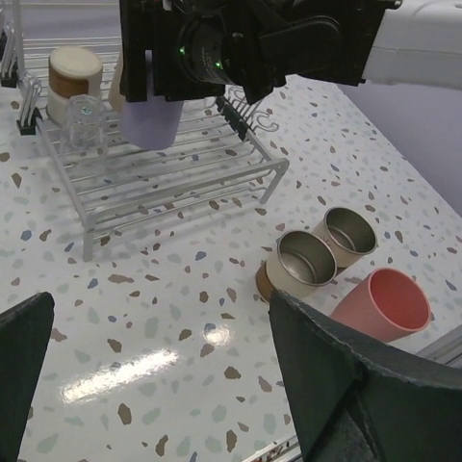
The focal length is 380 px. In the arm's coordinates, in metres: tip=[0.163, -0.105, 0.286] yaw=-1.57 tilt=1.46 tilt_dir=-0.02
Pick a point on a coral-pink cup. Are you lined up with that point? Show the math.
Coral-pink cup: pixel (387, 293)
Spot straight below the gripper: (104, 417)
Gap right in the picture: about 0.321 m
Gap up in the picture: about 0.140 m
Picture right, in the arm's axes = (cos(yaw), sin(yaw)) = (cos(-1.57), sin(-1.57)) = (0.001, -1.000)
Picture up, in the arm's axes = (-sin(yaw), cos(yaw)) = (1.000, 0.001)
Move = gap right * picture right + gap up * picture up = 0.321 * (0.001, -1.000) + 0.140 * (1.000, 0.001) = (0.140, -0.321) m
Goal = tip + move = (0.163, -0.105) + (0.140, -0.321) = (0.303, -0.426) m
Length of the move = sqrt(0.140^2 + (-0.321)^2) = 0.350 m
Lined up (within 0.02 m)? 0.350 >= 0.02, so no
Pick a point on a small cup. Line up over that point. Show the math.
Small cup: pixel (302, 265)
Spot straight below the gripper: (104, 417)
Gap right in the picture: about 0.236 m
Gap up in the picture: about 0.190 m
Picture right, in the arm's axes = (cos(yaw), sin(yaw)) = (cos(-1.57), sin(-1.57)) = (0.001, -1.000)
Picture up, in the arm's axes = (-sin(yaw), cos(yaw)) = (1.000, 0.001)
Move = gap right * picture right + gap up * picture up = 0.236 * (0.001, -1.000) + 0.190 * (1.000, 0.001) = (0.190, -0.236) m
Goal = tip + move = (0.163, -0.105) + (0.190, -0.236) = (0.353, -0.341) m
Length of the move = sqrt(0.190^2 + (-0.236)^2) = 0.303 m
Lined up before moving (within 0.02 m)? 0.303 >= 0.02, so no
